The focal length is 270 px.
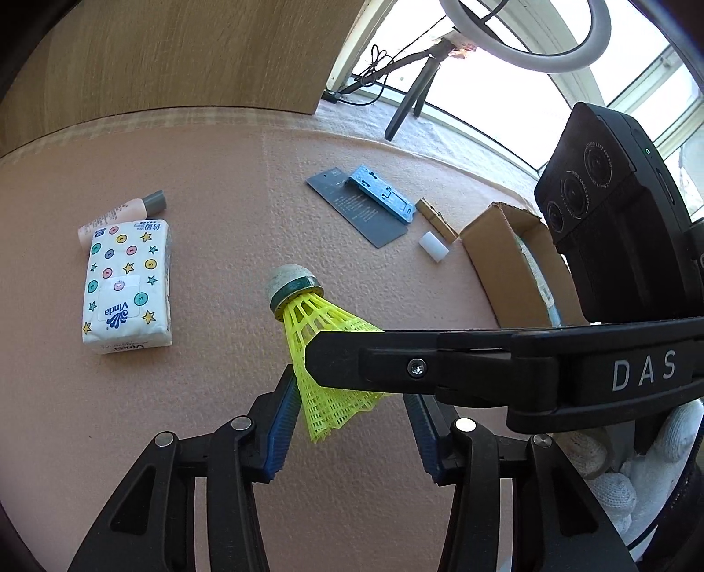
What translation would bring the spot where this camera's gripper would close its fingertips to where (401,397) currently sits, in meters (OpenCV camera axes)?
(0.034, 0.034, 0.051)

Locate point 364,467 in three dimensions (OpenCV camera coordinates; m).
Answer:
(0.007, 0.107, 0.149)

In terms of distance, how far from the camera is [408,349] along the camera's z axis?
75 millimetres

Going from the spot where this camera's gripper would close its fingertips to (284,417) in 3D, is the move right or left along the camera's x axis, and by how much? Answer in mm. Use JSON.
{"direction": "left", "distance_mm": 24}

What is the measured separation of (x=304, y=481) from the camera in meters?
0.131

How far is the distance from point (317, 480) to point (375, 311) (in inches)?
4.93

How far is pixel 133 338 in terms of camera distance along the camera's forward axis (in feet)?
0.335

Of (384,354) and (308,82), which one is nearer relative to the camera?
(384,354)

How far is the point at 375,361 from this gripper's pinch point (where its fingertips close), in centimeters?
5.7

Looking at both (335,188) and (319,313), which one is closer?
(319,313)

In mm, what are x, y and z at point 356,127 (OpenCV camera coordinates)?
(3, -237, 319)

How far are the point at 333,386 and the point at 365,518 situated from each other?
0.122m

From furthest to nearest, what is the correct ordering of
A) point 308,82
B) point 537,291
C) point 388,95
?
point 388,95 → point 308,82 → point 537,291

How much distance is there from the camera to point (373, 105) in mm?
386

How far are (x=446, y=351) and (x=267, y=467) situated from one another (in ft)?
0.195

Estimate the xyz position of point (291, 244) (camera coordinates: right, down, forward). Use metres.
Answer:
(-0.047, -0.041, 0.194)

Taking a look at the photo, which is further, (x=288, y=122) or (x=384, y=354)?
(x=288, y=122)

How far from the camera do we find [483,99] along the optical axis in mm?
475

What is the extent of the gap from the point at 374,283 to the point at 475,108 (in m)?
0.619

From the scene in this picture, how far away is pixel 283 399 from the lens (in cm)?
9.2

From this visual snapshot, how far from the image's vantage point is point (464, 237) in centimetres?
28.8

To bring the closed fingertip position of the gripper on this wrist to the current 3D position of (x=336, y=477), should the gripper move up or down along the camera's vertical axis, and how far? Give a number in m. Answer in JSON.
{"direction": "down", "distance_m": 0.073}

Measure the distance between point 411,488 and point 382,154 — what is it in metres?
0.352

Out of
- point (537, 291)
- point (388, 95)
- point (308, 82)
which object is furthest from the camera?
point (388, 95)

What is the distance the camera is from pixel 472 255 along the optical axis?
0.284m

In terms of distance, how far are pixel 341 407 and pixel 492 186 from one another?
20.15 inches

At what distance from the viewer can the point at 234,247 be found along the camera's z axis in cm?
17.3
